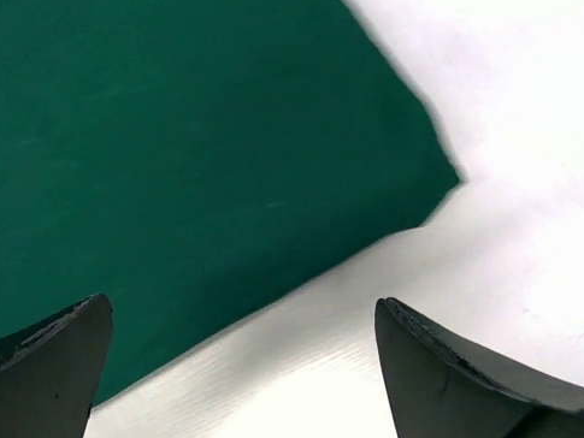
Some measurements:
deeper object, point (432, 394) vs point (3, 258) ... point (3, 258)
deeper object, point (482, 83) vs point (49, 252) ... point (482, 83)
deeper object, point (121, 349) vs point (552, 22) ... point (552, 22)
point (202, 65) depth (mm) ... 240
